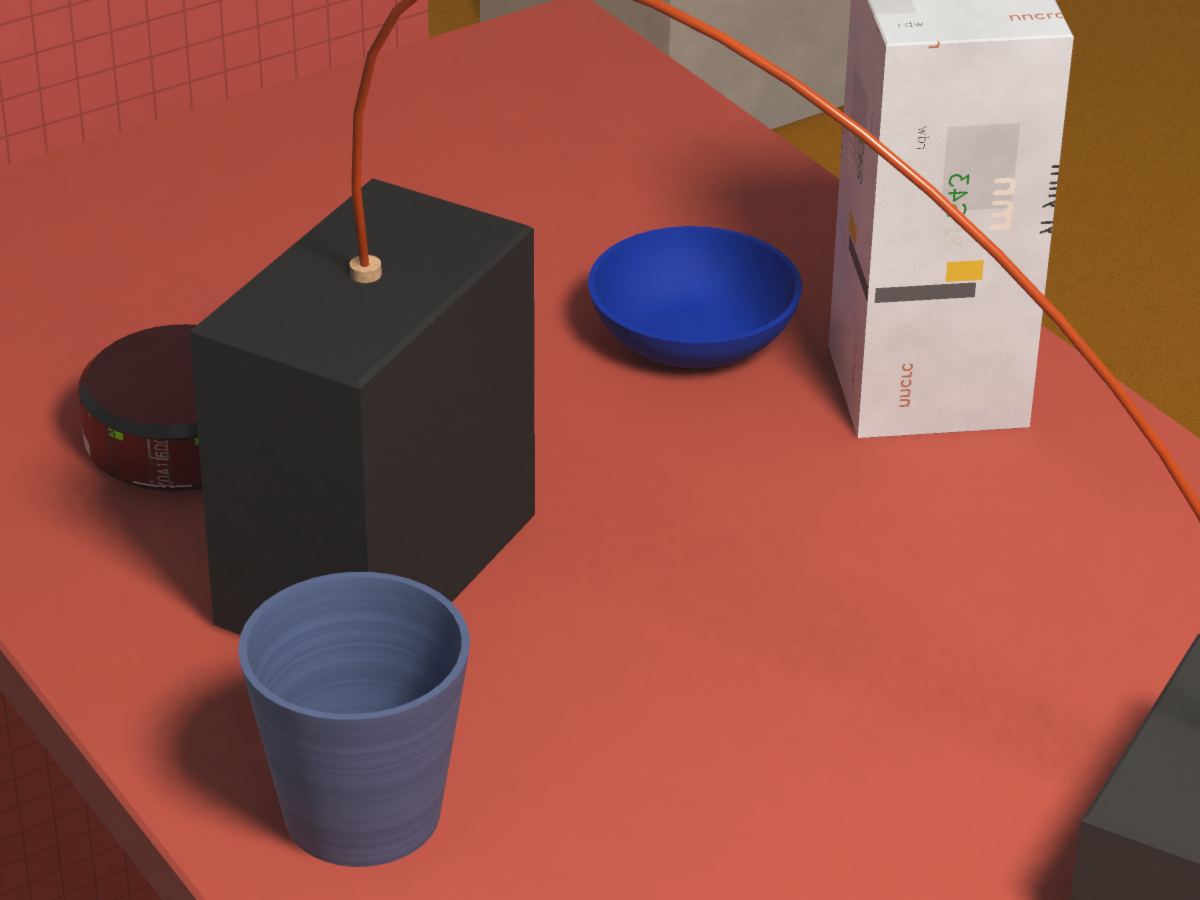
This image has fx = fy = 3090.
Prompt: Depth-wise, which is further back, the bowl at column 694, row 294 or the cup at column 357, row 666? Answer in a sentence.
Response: The bowl is further.

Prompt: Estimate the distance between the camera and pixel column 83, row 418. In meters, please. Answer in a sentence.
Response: It's 1.33 m away.

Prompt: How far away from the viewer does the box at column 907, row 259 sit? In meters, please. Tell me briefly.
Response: About 1.31 m.

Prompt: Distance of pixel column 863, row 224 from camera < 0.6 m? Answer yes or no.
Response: no

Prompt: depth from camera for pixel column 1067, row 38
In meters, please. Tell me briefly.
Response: 1.26 m, roughly.

